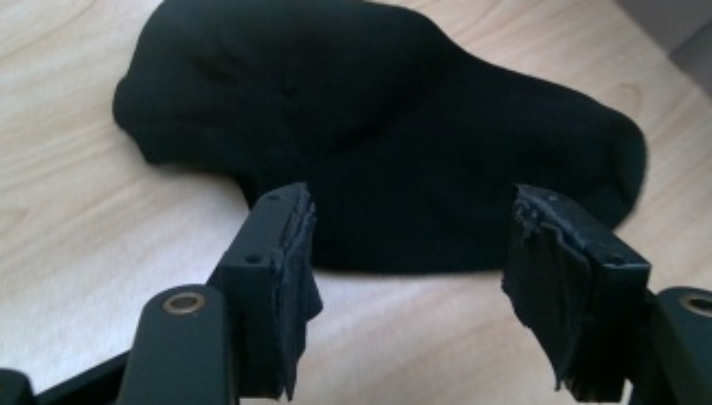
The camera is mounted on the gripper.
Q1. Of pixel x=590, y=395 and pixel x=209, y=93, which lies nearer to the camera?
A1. Pixel x=590, y=395

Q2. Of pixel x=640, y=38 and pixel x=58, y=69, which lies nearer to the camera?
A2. Pixel x=58, y=69

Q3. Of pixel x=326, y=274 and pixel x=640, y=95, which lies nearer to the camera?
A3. Pixel x=326, y=274

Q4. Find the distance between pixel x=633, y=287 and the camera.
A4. 71 millimetres

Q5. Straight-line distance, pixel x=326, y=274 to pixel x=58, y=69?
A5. 107 millimetres

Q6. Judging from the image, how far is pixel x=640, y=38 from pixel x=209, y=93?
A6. 172 millimetres

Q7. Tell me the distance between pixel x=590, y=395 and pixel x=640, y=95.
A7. 148 millimetres

